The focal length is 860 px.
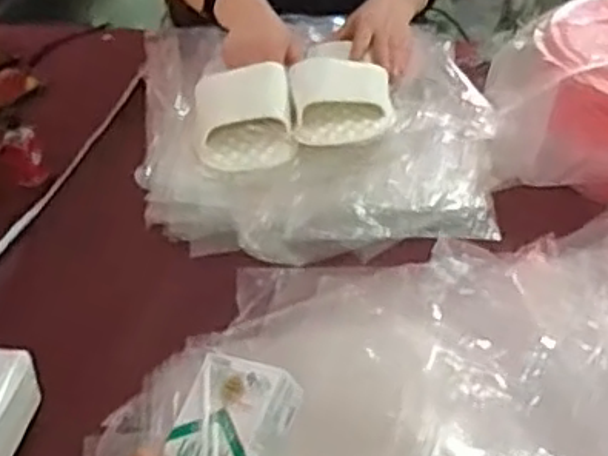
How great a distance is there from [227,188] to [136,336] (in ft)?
0.584

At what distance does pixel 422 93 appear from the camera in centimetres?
96.6

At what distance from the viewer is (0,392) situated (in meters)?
0.640

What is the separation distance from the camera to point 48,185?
91.6 cm

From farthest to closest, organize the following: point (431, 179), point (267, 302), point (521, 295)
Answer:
point (431, 179), point (267, 302), point (521, 295)

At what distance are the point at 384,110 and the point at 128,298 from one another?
33.0 cm

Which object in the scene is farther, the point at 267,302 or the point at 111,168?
the point at 111,168

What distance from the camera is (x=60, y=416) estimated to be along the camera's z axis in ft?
2.316

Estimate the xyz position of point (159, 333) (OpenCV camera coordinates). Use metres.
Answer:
(-0.129, 0.095, 0.772)

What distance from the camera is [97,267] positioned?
2.718 feet

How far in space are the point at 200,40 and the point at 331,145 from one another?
0.294 metres

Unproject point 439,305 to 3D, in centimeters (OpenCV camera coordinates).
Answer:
(10.6, 6.1, 66.1)

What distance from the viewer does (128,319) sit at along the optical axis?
2.575 ft

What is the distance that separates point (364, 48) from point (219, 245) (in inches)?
13.74

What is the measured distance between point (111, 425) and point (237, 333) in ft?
0.400

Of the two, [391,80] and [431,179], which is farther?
[391,80]

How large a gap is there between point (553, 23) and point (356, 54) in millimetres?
244

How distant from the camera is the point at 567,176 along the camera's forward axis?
808 millimetres

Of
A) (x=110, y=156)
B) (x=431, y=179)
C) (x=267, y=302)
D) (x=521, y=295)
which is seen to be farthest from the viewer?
(x=110, y=156)

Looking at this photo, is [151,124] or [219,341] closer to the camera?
[219,341]

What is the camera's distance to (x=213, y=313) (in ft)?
2.552

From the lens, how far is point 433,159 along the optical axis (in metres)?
0.863

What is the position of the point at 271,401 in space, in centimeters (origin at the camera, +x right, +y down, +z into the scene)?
(-2.1, 11.5, 56.5)
